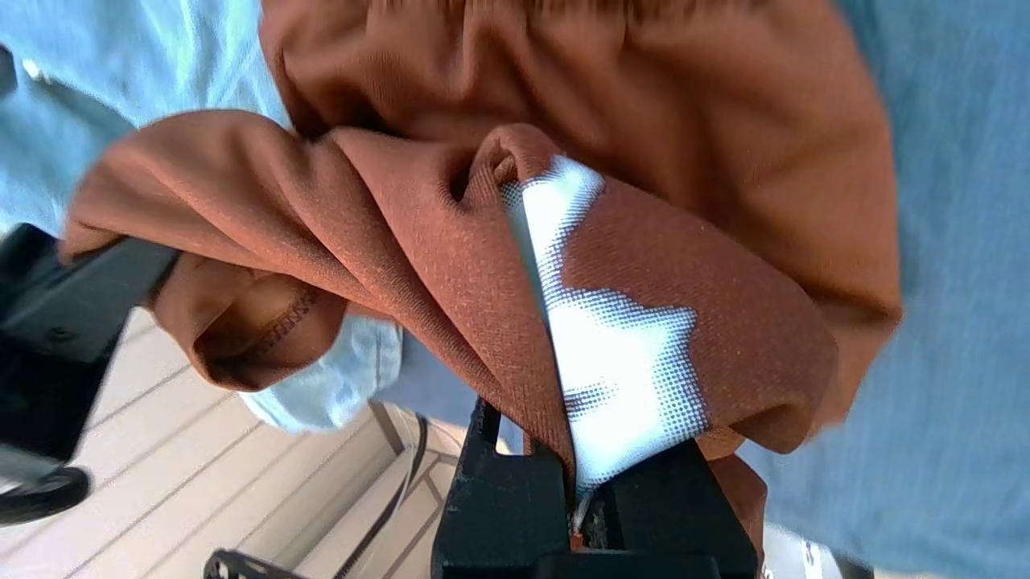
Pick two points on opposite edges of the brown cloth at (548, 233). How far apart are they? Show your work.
True span ≈ 22.4 cm
Opposite edges: (66, 233), (896, 233)
Span in pixels = 896 - 66 = 830 px
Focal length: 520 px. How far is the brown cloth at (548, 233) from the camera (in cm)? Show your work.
Distance from the camera = focal length * true span / span in pixels = 520 * 22.4 / 830 = 14.0 cm
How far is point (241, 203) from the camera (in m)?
0.125
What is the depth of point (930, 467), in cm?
21.0
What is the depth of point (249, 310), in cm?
16.6
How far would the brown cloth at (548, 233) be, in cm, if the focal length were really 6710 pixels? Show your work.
Distance from the camera = focal length * true span / span in pixels = 6710 * 22.4 / 830 = 181.1 cm
